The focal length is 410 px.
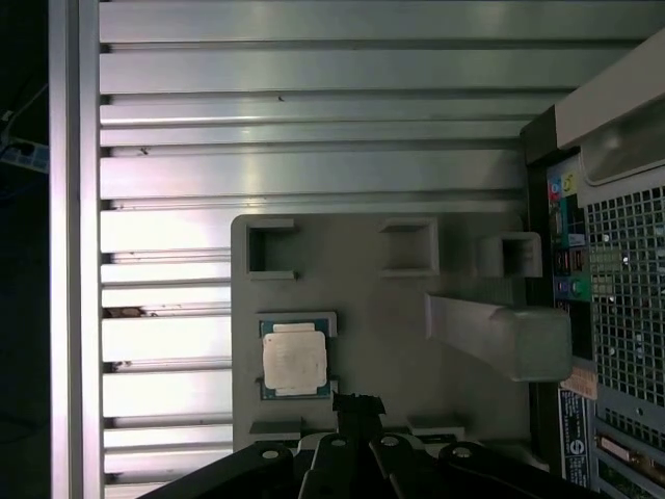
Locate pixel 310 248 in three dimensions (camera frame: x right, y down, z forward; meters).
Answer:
(-0.015, -0.005, 0.301)

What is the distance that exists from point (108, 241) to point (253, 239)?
11.7 cm

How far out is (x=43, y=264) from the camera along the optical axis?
1.083 meters

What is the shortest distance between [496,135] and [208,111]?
0.221 metres

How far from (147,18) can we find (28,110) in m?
1.053

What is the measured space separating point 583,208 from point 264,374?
0.787 feet

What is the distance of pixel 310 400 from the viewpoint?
0.296 metres

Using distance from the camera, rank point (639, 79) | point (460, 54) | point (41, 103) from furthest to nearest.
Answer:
point (41, 103) > point (460, 54) > point (639, 79)

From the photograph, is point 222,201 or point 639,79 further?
point 222,201

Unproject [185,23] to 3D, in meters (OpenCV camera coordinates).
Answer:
(-0.111, -0.177, 0.311)

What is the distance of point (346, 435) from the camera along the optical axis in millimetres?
119

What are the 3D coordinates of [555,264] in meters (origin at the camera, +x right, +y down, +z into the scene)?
(0.161, 0.006, 0.292)

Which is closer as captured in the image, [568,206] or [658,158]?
[658,158]

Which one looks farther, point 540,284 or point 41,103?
point 41,103

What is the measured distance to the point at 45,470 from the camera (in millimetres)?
1078

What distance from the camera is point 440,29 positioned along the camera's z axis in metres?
0.318

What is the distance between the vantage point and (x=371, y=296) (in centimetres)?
30.1

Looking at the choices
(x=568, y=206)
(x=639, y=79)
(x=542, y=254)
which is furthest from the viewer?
(x=542, y=254)

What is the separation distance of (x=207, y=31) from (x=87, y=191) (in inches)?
5.93

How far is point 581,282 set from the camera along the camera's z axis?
0.265 metres

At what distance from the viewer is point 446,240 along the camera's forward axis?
306mm

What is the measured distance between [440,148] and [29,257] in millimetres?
1174

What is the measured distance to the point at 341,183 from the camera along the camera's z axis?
0.310 m
